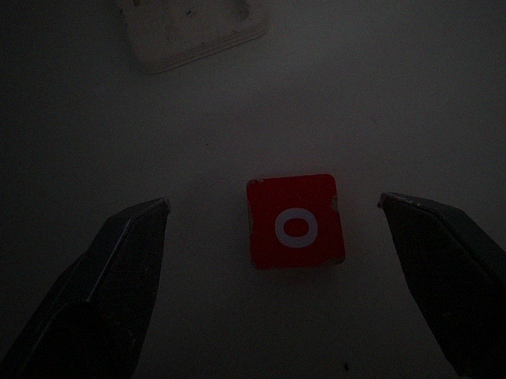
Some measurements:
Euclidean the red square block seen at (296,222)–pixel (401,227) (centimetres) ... 3
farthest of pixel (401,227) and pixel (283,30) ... pixel (283,30)
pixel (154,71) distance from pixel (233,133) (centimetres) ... 5
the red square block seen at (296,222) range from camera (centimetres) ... 10
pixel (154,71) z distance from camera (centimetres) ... 13
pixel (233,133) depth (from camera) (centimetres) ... 12
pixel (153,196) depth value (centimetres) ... 12
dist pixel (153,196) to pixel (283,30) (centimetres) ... 9
